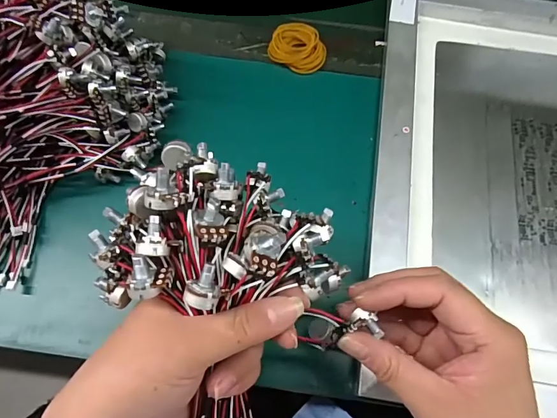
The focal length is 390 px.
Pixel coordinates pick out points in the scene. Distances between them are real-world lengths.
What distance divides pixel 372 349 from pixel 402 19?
34.3 centimetres

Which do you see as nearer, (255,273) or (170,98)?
(255,273)

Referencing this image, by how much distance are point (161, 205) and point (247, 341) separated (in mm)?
78

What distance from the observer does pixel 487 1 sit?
1.359ft

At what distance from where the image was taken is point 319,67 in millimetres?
403

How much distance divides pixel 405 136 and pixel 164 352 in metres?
0.277

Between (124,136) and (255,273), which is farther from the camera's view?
(124,136)

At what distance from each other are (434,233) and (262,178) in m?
0.185

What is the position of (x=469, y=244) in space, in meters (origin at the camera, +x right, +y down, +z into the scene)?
(0.167, 0.031, 0.339)

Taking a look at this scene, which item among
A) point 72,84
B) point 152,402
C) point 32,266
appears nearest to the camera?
point 152,402

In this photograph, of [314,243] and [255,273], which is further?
[314,243]

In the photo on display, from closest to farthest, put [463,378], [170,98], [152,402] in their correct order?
[152,402], [463,378], [170,98]

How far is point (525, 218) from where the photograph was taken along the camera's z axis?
1.142ft

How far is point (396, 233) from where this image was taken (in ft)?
1.044

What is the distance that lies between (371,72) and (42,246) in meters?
0.353

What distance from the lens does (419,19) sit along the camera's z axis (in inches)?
16.42

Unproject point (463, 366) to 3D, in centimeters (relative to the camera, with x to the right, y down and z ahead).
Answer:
(9.5, 8.1, 19.9)

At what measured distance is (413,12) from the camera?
404 millimetres

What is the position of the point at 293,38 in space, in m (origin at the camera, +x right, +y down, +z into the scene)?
(0.016, -0.178, 0.404)

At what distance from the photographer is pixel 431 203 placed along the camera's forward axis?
0.349 meters

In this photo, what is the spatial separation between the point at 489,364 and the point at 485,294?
5.86 inches

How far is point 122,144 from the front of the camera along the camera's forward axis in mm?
330

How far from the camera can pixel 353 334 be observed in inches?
8.36
